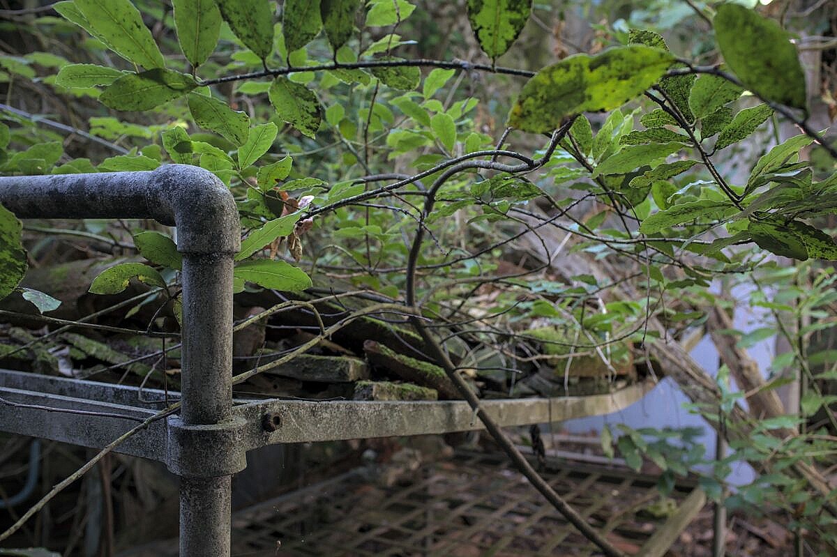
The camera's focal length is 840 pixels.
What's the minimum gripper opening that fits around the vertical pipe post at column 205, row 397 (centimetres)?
I'd say 3.2 centimetres.

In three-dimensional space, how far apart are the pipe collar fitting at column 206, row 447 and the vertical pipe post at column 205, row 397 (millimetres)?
Roughly 34 millimetres.

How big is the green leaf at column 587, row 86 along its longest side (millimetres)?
That's around 96 millimetres.

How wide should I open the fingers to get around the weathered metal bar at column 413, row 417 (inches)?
roughly 1.2 inches

